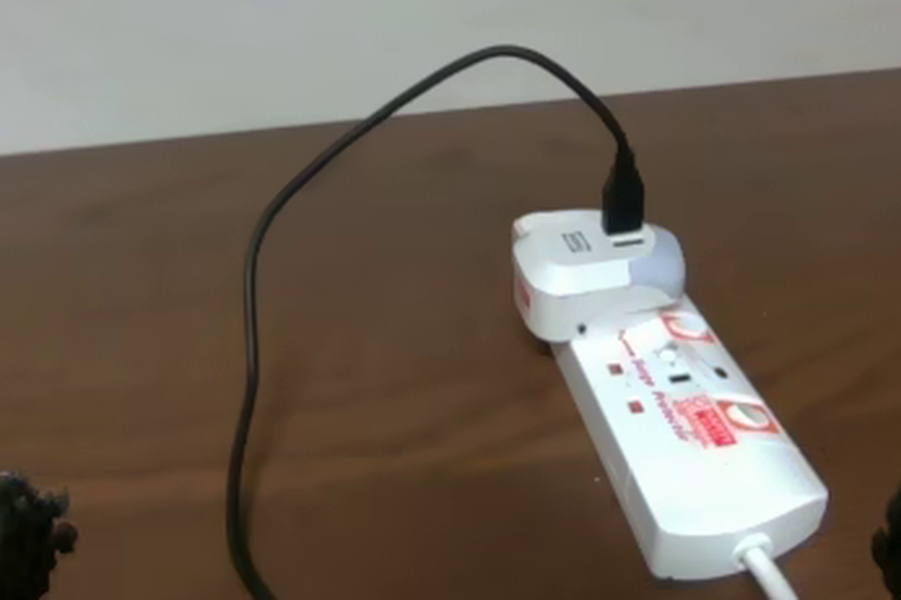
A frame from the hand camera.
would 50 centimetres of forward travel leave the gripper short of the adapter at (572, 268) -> No.
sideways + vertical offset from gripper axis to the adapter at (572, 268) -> Right 49 millimetres and down 81 millimetres.
